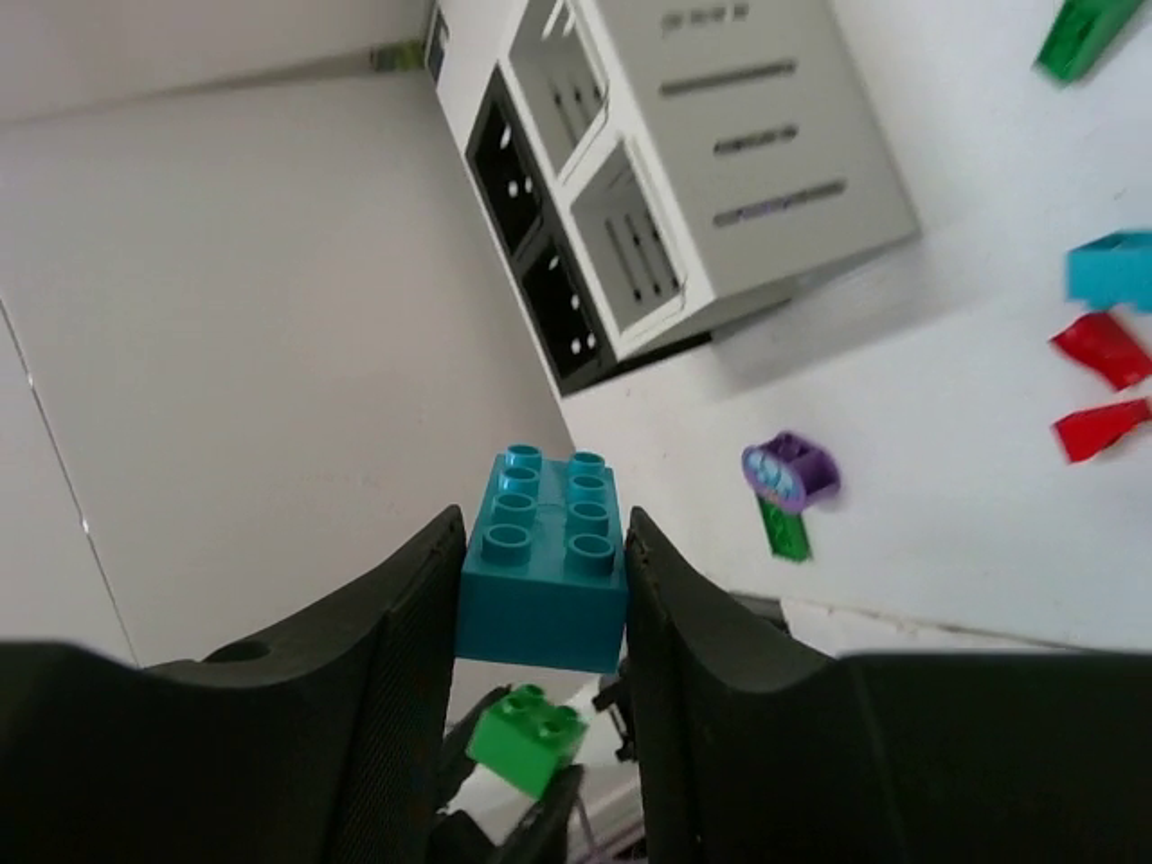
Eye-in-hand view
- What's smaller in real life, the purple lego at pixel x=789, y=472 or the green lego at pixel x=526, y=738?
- the green lego
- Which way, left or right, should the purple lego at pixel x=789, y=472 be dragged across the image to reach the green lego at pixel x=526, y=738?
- left
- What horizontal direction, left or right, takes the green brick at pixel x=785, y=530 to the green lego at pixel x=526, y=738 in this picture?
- left
